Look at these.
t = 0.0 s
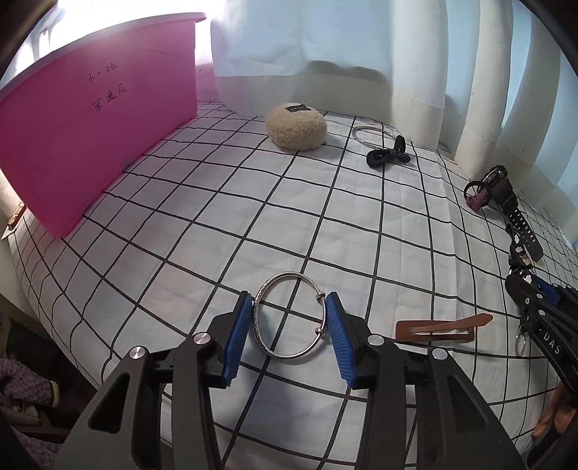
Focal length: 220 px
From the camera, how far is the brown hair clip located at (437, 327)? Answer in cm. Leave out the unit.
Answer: 11
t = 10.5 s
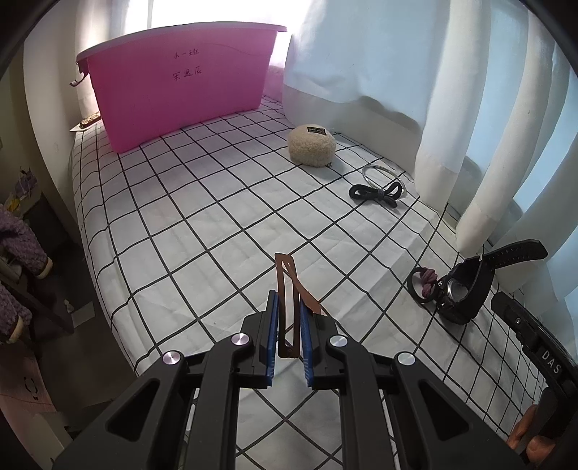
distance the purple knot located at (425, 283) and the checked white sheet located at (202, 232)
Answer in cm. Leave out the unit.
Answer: 22
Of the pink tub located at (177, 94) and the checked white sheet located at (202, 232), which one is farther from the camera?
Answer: pink tub
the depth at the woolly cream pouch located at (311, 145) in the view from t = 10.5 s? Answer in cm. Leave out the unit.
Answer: 26
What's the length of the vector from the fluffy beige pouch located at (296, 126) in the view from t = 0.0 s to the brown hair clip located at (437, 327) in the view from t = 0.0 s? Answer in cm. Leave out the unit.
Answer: 22
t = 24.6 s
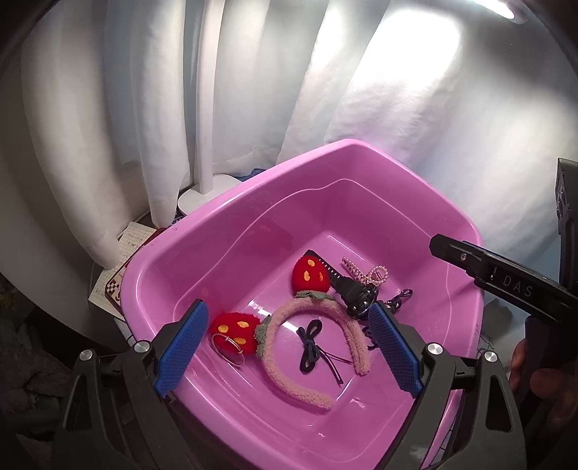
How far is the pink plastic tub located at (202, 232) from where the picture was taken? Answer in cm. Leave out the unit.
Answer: 16
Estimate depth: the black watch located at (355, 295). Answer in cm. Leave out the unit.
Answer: 28
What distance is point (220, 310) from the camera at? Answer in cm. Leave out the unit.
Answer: 26
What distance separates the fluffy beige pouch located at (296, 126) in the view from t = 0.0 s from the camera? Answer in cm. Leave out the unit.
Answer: 21
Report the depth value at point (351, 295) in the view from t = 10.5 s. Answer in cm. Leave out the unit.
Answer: 18
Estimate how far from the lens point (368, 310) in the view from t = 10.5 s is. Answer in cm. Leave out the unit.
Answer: 17
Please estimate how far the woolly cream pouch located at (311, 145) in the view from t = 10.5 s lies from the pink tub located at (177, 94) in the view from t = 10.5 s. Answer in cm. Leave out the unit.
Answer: 22
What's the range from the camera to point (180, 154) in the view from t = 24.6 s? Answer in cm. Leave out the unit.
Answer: 30
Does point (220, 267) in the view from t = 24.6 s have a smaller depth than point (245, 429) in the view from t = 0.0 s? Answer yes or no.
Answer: No
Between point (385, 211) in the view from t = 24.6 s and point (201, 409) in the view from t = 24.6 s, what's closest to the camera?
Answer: point (201, 409) in the view from t = 24.6 s
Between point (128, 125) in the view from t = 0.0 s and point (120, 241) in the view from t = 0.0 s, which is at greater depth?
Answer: point (128, 125) in the view from t = 0.0 s
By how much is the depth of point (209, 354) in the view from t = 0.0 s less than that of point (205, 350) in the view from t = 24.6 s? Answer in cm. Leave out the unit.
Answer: 18
